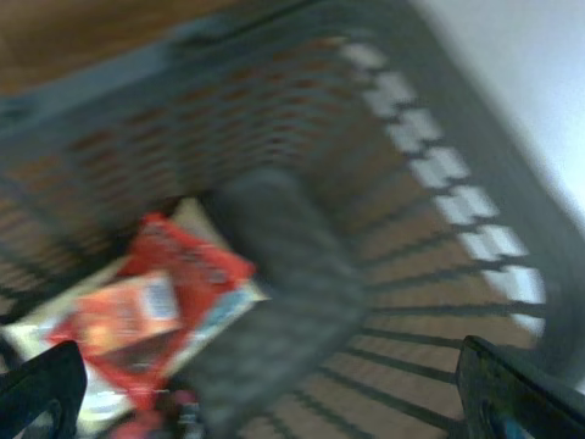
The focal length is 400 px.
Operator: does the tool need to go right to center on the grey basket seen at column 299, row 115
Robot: yes
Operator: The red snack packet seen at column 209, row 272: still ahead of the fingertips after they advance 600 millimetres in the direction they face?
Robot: no
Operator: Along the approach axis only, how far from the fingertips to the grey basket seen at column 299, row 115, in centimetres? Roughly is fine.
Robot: Approximately 31 centimetres.
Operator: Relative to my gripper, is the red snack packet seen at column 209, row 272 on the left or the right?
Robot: Left, no doubt.
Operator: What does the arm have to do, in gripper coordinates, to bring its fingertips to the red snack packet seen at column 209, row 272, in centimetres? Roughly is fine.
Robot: It's 6 centimetres left, 14 centimetres down and 25 centimetres forward in the gripper's frame.
